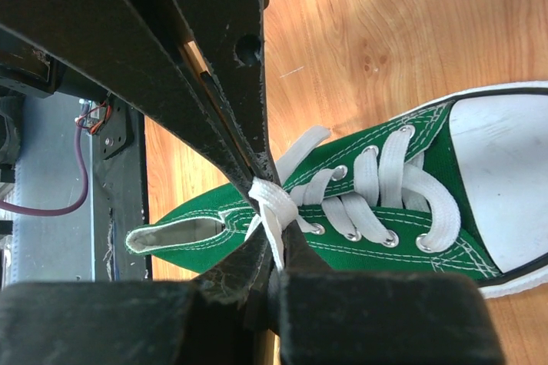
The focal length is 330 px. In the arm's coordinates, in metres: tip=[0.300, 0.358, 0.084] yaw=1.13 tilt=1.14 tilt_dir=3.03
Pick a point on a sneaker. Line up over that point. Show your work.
Sneaker: at (470, 188)
Where the gripper would land: (350, 225)
Gap right in the picture ≈ 0.075 m
Gap up in the picture ≈ 0.012 m
Picture right, in the arm's axes = (cos(yaw), sin(yaw)) = (cos(1.13), sin(1.13)) = (0.427, 0.904)
Picture up, in the arm's axes = (-sin(yaw), cos(yaw)) = (-0.904, 0.427)
Move = gap right · picture right + gap up · picture up = 0.075 · (0.427, 0.904) + 0.012 · (-0.904, 0.427) = (0.021, 0.073) m
New position = tip + move = (0.300, 0.358) + (0.021, 0.073) = (0.321, 0.431) m
Distance to move = √(0.021² + 0.073²) = 0.076 m
Lined up to begin with (within 0.02 m)? 0.076 ≥ 0.02, so no
